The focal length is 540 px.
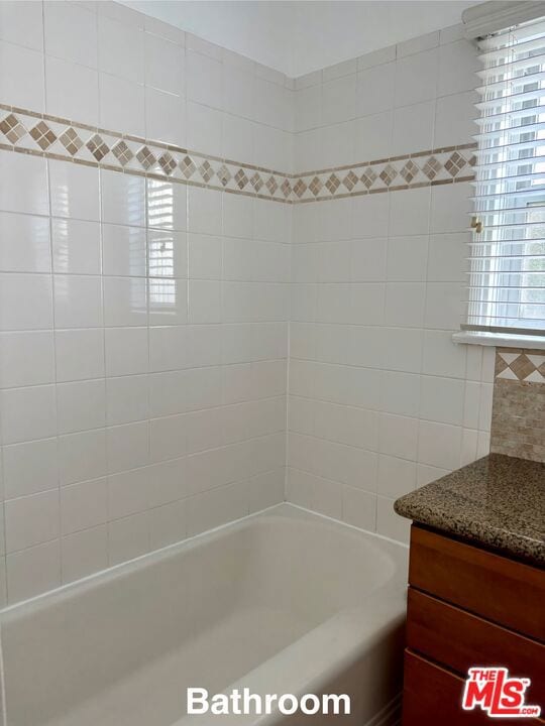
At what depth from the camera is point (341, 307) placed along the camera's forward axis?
2133 millimetres

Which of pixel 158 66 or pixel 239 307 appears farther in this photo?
pixel 239 307

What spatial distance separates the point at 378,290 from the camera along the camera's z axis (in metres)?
2.01

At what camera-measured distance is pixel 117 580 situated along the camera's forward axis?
175 centimetres

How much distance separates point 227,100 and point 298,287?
2.53 ft

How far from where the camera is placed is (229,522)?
218cm

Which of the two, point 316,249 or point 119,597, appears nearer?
point 119,597

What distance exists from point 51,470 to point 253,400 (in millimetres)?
854

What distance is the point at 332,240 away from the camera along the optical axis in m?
2.14

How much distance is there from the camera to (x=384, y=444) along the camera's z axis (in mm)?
2045

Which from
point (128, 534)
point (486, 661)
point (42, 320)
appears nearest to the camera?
point (486, 661)

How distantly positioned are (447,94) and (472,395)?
1.01 meters

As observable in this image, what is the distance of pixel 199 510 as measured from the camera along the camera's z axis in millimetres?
2057

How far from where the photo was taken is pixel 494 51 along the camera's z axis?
5.33ft

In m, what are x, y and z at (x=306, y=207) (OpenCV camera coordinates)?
(0.14, -0.65, 2.23)

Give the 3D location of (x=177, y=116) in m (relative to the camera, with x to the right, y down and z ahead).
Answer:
(-0.33, -0.85, 1.83)

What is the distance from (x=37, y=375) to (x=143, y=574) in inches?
30.3

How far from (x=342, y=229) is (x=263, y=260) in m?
0.34

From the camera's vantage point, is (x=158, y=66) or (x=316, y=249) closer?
(x=158, y=66)

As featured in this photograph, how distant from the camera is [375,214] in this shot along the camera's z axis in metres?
2.00

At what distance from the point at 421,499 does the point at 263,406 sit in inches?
39.7

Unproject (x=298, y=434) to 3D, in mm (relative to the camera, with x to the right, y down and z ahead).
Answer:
(113, 312, 2344)

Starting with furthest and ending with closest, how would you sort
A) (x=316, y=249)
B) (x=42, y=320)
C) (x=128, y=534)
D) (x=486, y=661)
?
(x=316, y=249) > (x=128, y=534) > (x=42, y=320) > (x=486, y=661)
